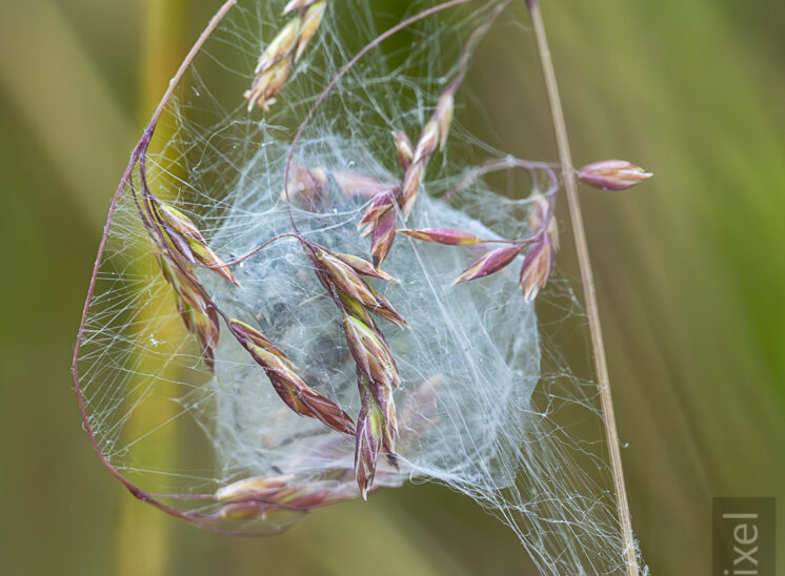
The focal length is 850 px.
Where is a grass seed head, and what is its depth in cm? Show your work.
Location: (289, 379)
Edges: (228, 321), (353, 433)
Apparent size = √((353 - 228)² + (433 - 321)²) = 168 px
Actual size ≈ 1.1 cm
Depth = focal length · actual size / apparent size = 850 · 1.1 / 168 = 5.6 cm
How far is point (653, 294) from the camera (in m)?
0.083
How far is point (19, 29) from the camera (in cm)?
8.4
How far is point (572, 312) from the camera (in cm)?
8.3
